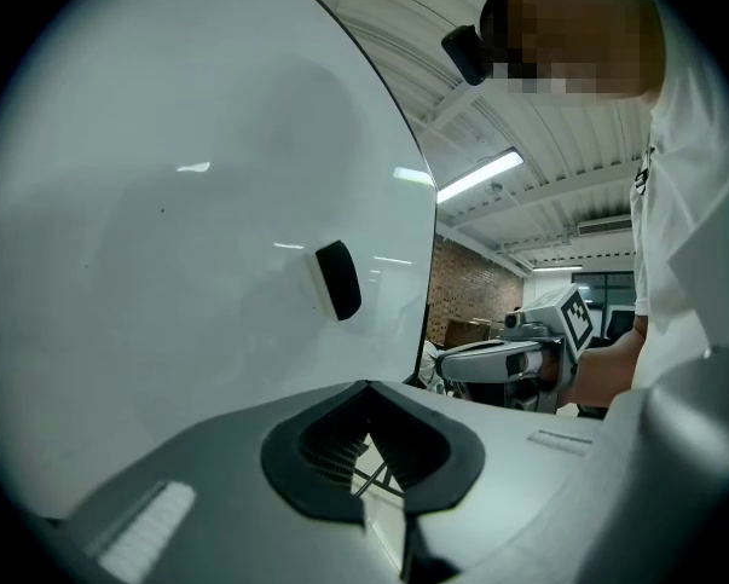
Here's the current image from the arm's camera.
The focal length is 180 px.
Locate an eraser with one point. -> (336, 281)
